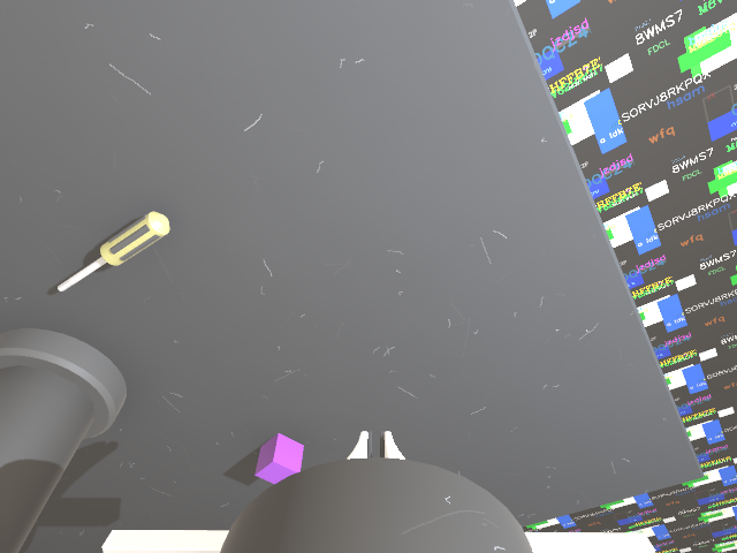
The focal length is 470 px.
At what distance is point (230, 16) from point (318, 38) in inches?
1.41

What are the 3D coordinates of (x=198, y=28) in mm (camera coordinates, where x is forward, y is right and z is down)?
(193, -70, -102)

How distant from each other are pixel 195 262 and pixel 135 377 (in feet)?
0.367

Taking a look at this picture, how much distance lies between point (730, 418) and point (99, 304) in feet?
6.926

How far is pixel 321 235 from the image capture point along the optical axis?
25.0 centimetres

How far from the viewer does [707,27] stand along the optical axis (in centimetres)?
96.9

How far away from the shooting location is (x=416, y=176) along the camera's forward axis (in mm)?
230

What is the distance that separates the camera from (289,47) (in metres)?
0.196

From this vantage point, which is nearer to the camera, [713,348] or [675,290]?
[675,290]

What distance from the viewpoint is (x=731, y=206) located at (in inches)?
47.56

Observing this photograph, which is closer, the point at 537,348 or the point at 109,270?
the point at 109,270

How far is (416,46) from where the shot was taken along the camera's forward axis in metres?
0.196

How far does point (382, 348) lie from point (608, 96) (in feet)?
3.357

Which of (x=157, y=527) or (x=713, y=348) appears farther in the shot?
(x=713, y=348)

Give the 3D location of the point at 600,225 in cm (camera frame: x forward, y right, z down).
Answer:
(24.5, 12.1, -2.7)

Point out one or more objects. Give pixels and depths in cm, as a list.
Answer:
- cube [279,459]: 33.6 cm
- screwdriver [126,244]: 23.8 cm

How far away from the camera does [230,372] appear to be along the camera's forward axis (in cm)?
31.3

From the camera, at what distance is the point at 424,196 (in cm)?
23.6
